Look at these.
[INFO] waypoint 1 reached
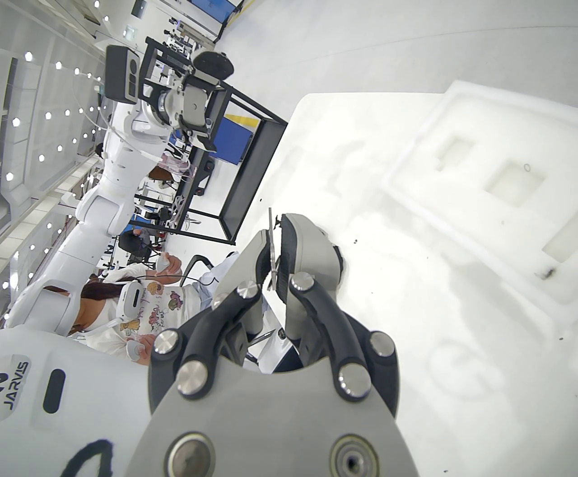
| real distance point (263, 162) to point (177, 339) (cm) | 123.2 |
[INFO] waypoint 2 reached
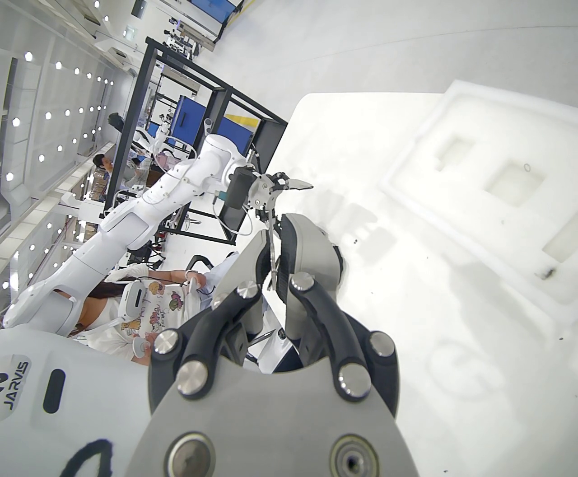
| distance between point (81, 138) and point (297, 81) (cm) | 601.1 |
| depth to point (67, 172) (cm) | 501.8 |
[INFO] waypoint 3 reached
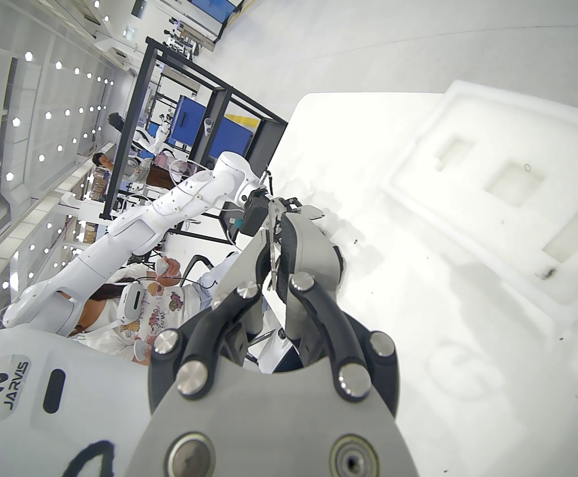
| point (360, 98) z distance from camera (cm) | 50.8 |
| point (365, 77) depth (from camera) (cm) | 125.5 |
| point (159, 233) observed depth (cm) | 53.7 |
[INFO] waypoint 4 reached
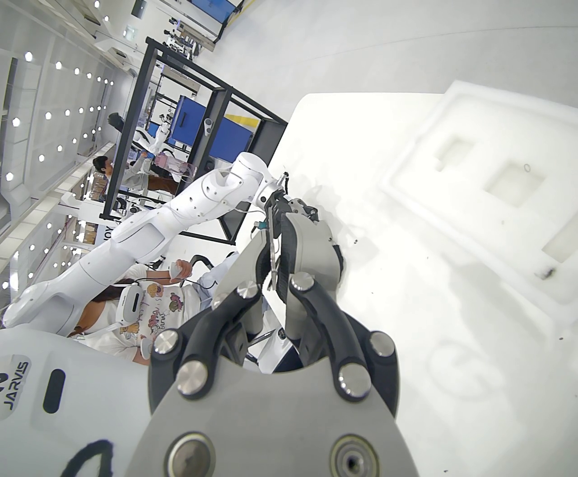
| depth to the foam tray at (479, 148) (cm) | 28.2 |
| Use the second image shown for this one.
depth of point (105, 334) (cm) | 68.3 |
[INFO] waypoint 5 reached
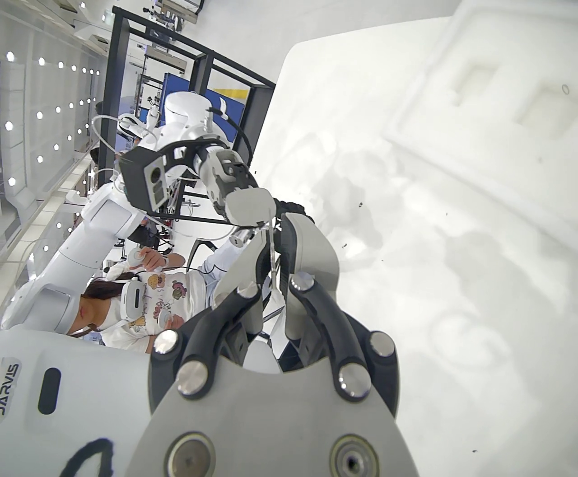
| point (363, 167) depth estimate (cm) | 39.2 |
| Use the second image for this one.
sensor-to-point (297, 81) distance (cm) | 183.0 |
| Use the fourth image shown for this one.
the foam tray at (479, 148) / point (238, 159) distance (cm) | 43.4 |
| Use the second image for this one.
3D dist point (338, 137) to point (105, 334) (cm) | 93.2 |
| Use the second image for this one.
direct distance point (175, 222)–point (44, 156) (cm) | 570.5 |
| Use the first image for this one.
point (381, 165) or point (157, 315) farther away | point (157, 315) |
